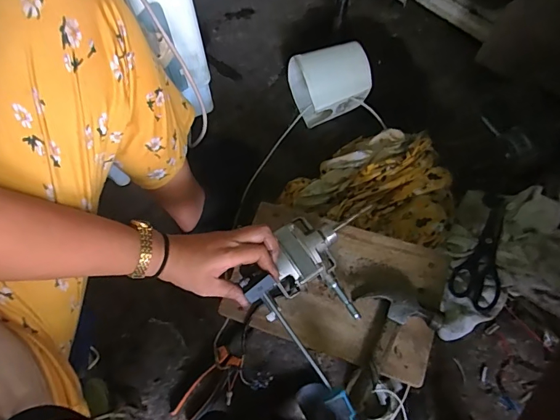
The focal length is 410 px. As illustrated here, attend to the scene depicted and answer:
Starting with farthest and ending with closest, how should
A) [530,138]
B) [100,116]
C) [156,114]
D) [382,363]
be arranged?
[530,138], [382,363], [156,114], [100,116]

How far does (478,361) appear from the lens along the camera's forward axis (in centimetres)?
69.1

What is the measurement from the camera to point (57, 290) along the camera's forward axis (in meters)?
0.417

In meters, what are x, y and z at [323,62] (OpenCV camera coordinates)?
(0.082, -0.277, 0.778)

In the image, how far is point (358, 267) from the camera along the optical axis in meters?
0.583

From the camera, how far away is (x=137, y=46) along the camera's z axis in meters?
0.425

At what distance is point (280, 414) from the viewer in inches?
24.79

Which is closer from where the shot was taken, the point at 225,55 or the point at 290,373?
the point at 290,373

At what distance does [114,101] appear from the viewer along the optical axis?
41.3cm

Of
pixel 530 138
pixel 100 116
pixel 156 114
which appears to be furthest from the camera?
pixel 530 138

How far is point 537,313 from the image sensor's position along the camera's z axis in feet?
2.332

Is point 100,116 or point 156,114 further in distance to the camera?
point 156,114

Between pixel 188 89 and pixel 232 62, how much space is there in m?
0.230

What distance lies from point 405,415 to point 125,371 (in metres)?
0.458

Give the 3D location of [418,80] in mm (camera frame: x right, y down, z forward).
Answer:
(309, -289, 936)

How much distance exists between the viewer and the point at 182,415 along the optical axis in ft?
2.160

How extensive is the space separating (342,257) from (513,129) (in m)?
0.440

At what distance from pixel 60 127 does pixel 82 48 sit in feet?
0.248

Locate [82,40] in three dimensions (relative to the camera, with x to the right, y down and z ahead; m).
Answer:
(-0.179, -0.153, 0.365)

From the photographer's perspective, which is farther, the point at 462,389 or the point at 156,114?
the point at 462,389

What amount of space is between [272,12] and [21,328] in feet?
2.800

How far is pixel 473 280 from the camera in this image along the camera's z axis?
0.702m

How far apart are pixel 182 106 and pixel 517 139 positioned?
0.598 metres
